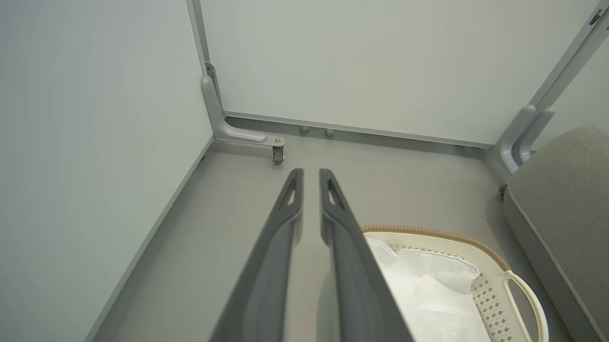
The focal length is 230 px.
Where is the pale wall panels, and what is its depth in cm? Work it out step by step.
Position in the image: (333, 61)
Edges: (217, 73), (549, 73)
Span in pixels = 549 − 217 = 332 px
Physical span ≈ 92.7 cm
Distance = focal length × physical span / span in pixels = 230 × 92.7 / 332 = 64.2 cm
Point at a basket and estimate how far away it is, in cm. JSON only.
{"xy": [428, 232], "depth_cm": 41.2}
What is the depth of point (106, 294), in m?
0.344
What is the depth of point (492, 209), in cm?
65.7
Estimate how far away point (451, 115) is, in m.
0.706
